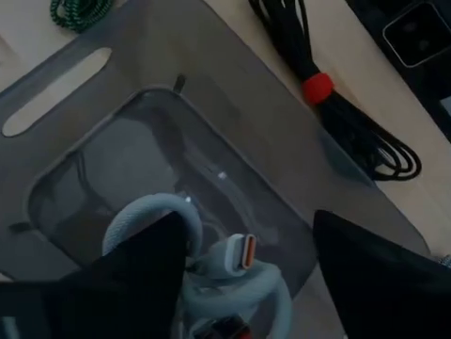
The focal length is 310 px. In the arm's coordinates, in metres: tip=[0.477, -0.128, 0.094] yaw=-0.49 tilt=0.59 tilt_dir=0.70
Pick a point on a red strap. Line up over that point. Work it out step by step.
Red strap: pixel (318, 85)
Where the gripper would land: (209, 229)
Error right in the image ≈ 0.078 m
Error up in the image ≈ 0.105 m
Image right, in the arm's axes = (cos(yaw), sin(yaw)) = (cos(-0.49), sin(-0.49)) = (0.882, -0.471)
Image up, in the arm's axes = (-sin(yaw), cos(yaw)) = (0.471, 0.882)
Move = error right × image right + error up × image up = 0.078 × (0.882, -0.471) + 0.105 × (0.471, 0.882) = (0.118, 0.056) m
New position = tip + move = (0.477, -0.128) + (0.118, 0.056) = (0.595, -0.072) m
Distance to move = √(0.118² + 0.056²) = 0.131 m
Lined up before the move (within 0.02 m)? 0.131 ≥ 0.02, so no
